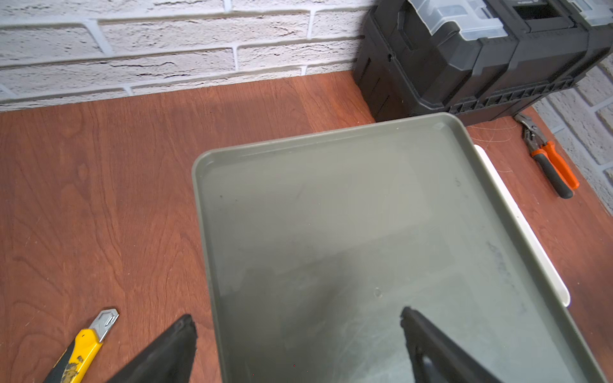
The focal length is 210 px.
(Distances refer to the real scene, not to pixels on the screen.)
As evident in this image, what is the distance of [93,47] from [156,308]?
353 mm

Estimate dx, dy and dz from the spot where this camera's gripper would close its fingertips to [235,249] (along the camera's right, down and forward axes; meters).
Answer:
(-0.038, -0.023, 0.027)

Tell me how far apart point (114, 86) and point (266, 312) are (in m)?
0.446

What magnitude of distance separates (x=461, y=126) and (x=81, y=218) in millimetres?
462

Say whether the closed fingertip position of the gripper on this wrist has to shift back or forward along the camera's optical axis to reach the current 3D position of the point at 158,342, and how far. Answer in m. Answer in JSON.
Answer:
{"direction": "back", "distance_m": 0.020}

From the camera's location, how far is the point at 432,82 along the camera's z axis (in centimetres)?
30.4

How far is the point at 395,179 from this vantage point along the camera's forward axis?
150 millimetres

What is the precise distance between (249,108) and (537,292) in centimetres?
42.7

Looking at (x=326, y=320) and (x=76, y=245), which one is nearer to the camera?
(x=326, y=320)

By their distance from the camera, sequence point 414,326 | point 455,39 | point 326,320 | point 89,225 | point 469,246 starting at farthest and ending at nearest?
point 89,225 > point 455,39 > point 469,246 > point 326,320 > point 414,326

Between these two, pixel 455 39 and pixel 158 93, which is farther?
pixel 158 93

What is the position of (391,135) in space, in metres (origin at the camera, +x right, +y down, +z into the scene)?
(0.068, -0.044, 0.163)

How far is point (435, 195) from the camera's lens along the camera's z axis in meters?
0.150

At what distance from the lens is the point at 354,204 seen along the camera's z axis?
0.461 feet

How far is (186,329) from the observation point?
8.5cm

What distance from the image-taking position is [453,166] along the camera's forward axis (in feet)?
0.527

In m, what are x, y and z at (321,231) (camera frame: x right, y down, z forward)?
(0.012, 0.020, 0.132)

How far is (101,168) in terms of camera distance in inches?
12.96

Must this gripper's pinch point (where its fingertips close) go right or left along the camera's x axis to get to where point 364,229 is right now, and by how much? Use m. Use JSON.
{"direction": "right", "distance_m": 0.039}

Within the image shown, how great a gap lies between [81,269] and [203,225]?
0.967 feet

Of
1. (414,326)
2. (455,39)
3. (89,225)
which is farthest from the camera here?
(89,225)

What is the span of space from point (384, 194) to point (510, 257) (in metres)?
0.090

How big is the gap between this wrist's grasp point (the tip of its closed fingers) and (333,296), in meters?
0.033

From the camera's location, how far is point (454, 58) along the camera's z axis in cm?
27.7

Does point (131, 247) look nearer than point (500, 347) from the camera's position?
No

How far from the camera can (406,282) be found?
12.8 cm

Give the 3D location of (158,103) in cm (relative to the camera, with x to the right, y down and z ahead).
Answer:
(-25.6, -15.7, 38.4)
